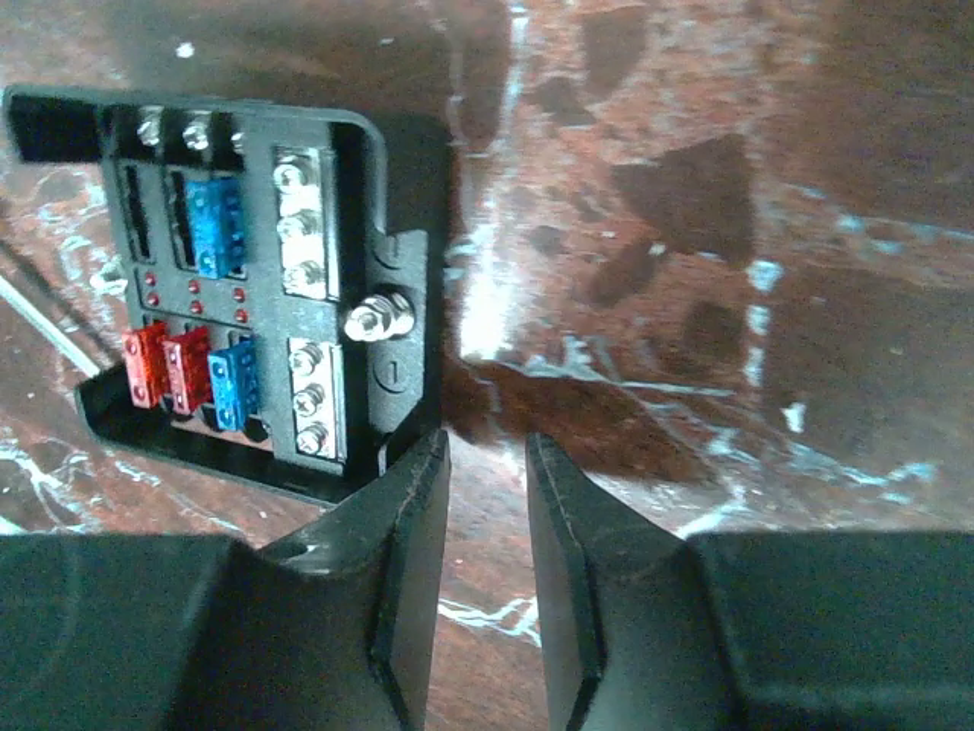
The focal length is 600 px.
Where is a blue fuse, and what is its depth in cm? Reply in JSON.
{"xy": [232, 364], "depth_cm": 13.3}
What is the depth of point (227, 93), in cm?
14.1
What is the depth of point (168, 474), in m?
0.202
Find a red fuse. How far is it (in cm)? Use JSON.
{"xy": [187, 349], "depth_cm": 13.8}
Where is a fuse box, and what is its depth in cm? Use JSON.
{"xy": [279, 232], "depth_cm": 12.1}
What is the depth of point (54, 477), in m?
0.224
